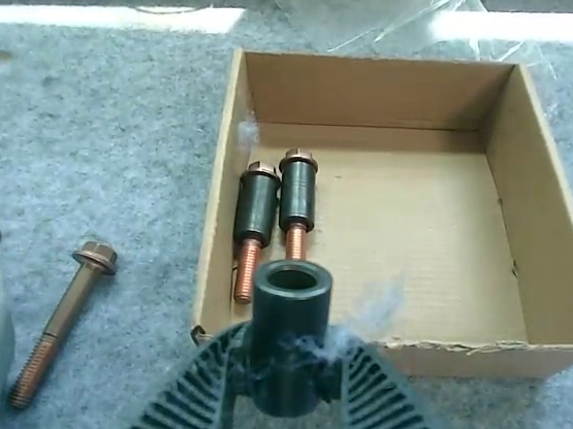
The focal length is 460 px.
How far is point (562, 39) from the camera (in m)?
0.343
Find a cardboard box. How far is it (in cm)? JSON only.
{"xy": [549, 259], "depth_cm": 20.6}
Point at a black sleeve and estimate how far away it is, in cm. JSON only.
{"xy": [292, 310], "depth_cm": 10.5}
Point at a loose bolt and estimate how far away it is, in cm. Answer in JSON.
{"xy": [65, 321], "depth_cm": 20.3}
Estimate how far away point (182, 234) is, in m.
0.238
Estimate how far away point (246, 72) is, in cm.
24.2
